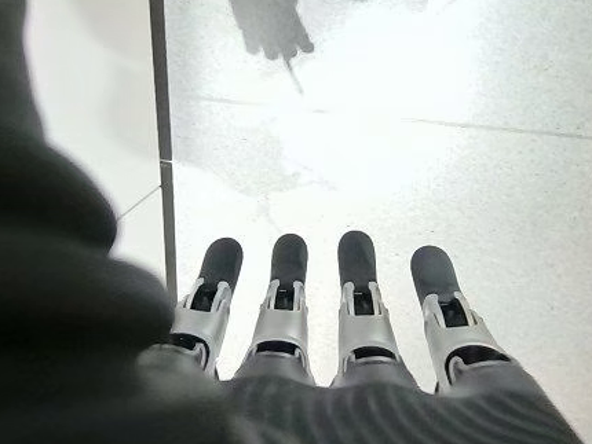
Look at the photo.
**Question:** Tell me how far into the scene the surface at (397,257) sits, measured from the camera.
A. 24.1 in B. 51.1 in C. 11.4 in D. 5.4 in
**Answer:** A

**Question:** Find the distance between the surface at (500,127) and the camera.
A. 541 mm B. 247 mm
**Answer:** A

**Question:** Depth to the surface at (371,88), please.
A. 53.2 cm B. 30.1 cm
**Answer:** A

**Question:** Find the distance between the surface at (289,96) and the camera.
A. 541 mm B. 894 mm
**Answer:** A

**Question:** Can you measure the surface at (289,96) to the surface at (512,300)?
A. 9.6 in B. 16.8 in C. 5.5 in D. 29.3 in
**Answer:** B

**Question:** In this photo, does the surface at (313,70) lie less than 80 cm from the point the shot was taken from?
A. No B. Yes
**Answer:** B

